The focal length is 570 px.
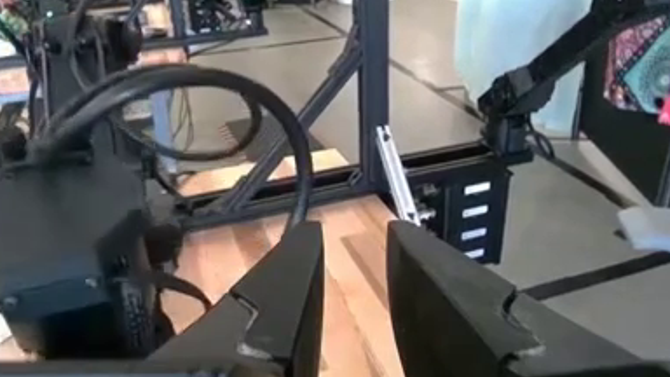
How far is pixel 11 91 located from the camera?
1.563 m

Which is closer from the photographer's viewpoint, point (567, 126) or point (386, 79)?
point (386, 79)

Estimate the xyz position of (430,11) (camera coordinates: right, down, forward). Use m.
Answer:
(0.876, -1.643, 5.177)

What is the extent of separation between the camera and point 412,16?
5.171 m

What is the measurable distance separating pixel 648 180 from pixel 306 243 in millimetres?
2655

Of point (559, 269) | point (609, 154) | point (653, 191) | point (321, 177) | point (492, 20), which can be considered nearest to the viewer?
point (321, 177)

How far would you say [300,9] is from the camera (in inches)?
228.26

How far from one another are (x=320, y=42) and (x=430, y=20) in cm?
105.3

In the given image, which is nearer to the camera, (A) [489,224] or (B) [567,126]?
(A) [489,224]

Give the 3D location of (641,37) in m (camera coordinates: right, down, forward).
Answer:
(1.201, -0.595, 2.221)

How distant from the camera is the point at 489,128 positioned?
94.9 centimetres

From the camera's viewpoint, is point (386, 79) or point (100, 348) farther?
point (386, 79)

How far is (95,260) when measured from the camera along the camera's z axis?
0.769ft

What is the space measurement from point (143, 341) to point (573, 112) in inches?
120.86

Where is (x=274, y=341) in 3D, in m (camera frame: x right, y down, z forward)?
(-0.007, 0.017, 0.063)

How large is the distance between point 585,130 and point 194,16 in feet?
6.482

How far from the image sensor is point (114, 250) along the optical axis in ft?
0.792

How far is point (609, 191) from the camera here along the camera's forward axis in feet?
8.494

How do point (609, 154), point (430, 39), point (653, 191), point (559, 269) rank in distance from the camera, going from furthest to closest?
1. point (430, 39)
2. point (609, 154)
3. point (653, 191)
4. point (559, 269)

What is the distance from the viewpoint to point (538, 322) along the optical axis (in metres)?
0.070

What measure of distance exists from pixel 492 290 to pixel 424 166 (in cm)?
84.7

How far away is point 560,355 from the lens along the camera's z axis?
0.062 metres

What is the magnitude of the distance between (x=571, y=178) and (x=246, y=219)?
225.6cm
